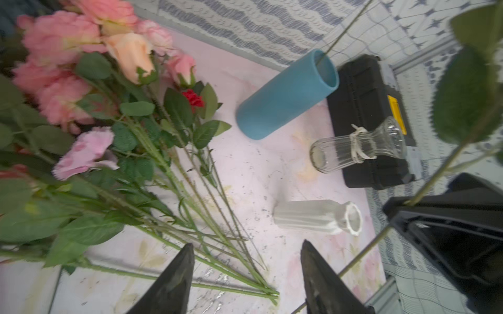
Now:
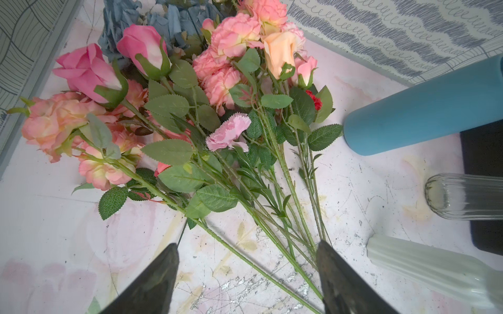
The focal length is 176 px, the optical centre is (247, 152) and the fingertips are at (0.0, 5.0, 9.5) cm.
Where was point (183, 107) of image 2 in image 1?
[2, 136]
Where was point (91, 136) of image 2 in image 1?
out of view
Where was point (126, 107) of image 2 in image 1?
out of view
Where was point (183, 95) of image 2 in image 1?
out of view
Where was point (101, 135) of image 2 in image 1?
out of view
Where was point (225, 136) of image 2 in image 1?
[75, 160]
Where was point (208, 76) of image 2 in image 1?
[40, 88]
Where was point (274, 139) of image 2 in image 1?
[154, 147]
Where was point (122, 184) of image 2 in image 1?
out of view
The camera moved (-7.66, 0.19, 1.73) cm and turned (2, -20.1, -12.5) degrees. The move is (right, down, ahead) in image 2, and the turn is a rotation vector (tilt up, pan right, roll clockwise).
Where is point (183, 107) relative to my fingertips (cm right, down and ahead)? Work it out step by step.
Same point in image 1: (2, 136)
Lens distortion: small
Without the rotation = (2, 136) rotated by (-2, 20.1, 12.5) degrees = (133, 114)
Parallax in x = 133 − 183 = -50 px
Pixels from centre = 133 − 247 = -114 px
Depth = (focal length × move right − pixels from centre × move ahead) / parallax = (176 × (-7.66) − (-114) × 1.73) / (-50) = (-1348.16 − (-197.22)) / (-50) = -1150.94 / (-50) = 23.0 cm
Right of the camera ≈ -8.4 cm
Down from the camera ≈ -5.5 cm
From the fingertips = (right, down, depth) − fingertips = (-8.4, -5.5, 23.0) − (0.0, 5.0, 9.5) = (-8.4, -10.5, 13.5) cm
Between the fingers? no
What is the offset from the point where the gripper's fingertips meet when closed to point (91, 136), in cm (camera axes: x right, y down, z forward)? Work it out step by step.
Same point in image 1: out of view, so can't triangulate
Estimated depth ≈ 18.7 cm
Right of the camera = (x − centre x) × depth / focal length = (91 − 247) × 18.7 / 176 = -16.6 cm
Down from the camera = (y − centre y) × depth / focal length = (136 − 152) × 18.7 / 176 = -1.7 cm
From the fingertips = (right, down, depth) − fingertips = (-16.6, -1.7, 18.7) − (0.0, 5.0, 9.5) = (-16.6, -6.7, 9.2) cm
Between the fingers? no
